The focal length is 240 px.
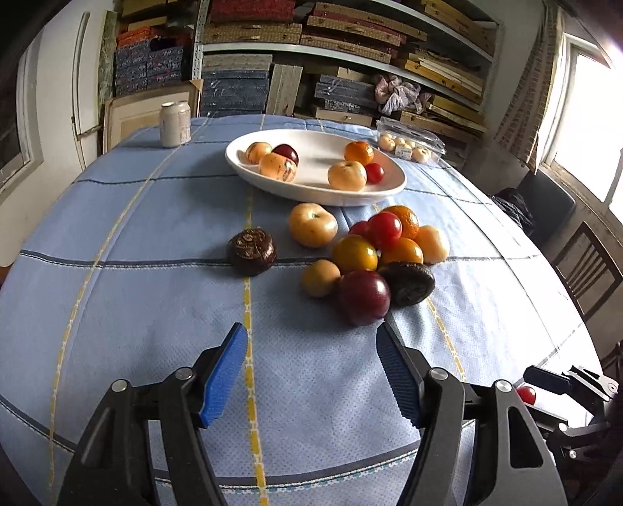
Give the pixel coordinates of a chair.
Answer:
(584, 268)

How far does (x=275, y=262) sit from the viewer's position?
202 millimetres

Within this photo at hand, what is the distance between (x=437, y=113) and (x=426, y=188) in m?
1.219

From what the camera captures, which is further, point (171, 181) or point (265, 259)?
point (171, 181)

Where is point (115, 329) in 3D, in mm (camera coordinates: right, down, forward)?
(-146, 47, 127)

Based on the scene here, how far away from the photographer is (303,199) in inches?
9.45

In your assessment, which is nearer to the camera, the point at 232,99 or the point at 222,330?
the point at 222,330

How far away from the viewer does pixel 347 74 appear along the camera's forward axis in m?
1.075

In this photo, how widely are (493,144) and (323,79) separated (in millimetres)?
1226

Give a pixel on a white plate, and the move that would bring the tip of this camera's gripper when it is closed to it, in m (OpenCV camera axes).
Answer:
(319,153), offset (0.012, -0.232, 0.261)

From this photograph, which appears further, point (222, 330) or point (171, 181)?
point (171, 181)

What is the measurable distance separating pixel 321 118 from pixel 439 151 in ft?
3.253

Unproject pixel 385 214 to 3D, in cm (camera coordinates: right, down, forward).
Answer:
(5.9, -4.1, 18.5)

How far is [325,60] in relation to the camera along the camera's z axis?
1022mm

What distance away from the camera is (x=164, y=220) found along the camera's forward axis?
217 millimetres

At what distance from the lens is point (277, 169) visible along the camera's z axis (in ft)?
0.801

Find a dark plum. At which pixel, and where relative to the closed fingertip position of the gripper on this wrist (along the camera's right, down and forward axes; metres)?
(364, 298), offset (0.034, -0.013, 0.021)

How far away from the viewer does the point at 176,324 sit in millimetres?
145

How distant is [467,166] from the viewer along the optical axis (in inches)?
57.02

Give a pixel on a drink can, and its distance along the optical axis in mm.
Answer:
(175,124), 334 mm

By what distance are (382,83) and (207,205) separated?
1.438m
